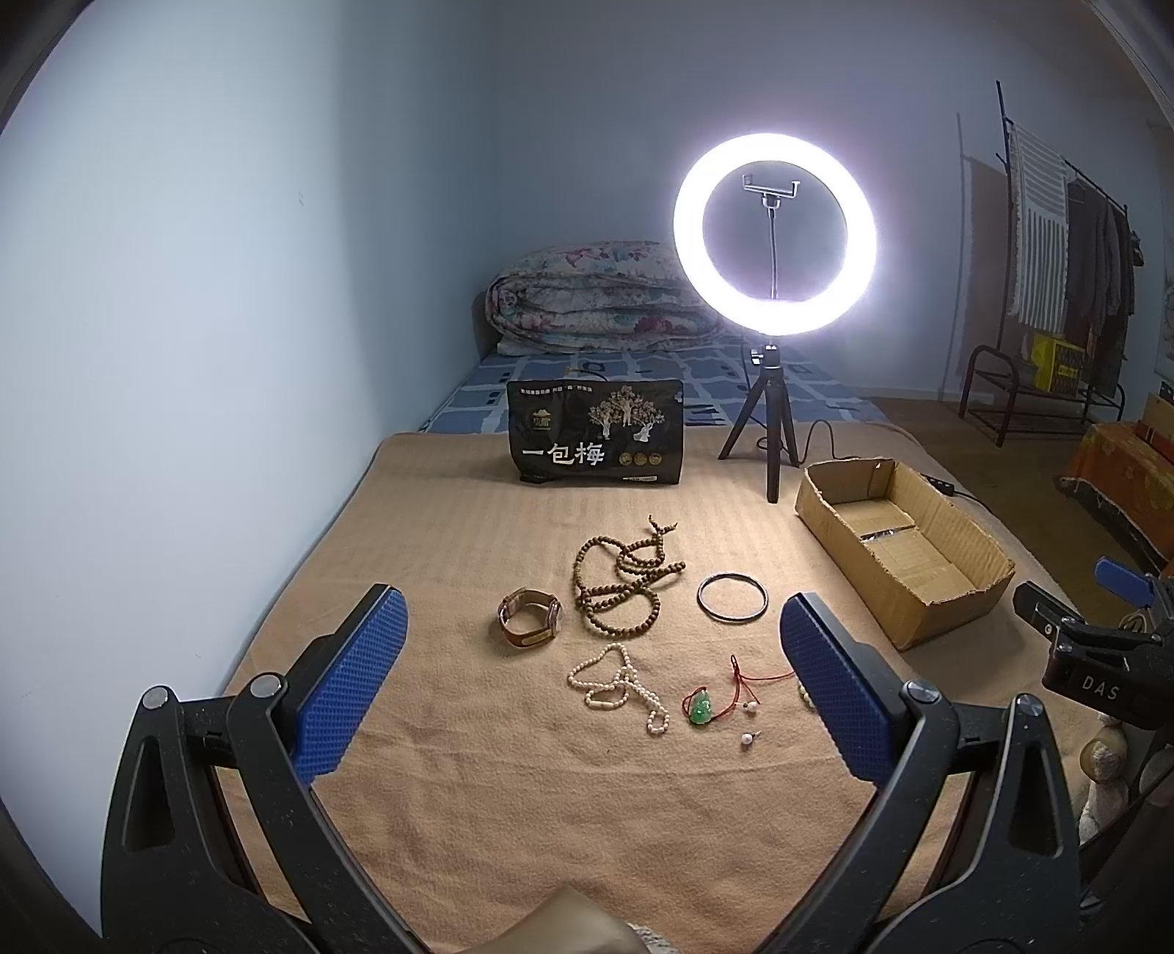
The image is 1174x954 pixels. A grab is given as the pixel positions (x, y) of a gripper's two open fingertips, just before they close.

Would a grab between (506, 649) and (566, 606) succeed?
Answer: Yes

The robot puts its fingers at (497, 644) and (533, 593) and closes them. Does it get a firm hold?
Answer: Yes

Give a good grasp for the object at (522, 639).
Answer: [[489, 629], [574, 615]]

